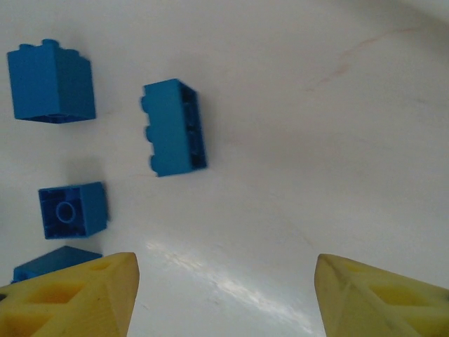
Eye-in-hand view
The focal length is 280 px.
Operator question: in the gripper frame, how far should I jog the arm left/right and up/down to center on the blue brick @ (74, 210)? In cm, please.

Left by 9.2 cm, then down by 2.4 cm

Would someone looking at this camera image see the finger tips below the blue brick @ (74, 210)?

Yes

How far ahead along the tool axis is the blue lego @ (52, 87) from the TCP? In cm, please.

Around 8.6 cm

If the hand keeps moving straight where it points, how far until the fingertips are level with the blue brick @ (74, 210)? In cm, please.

Around 6.6 cm

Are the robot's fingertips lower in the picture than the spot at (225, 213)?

Yes

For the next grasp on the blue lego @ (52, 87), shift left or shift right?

Left

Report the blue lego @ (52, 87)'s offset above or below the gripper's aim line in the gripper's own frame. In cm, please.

Up by 4.4 cm

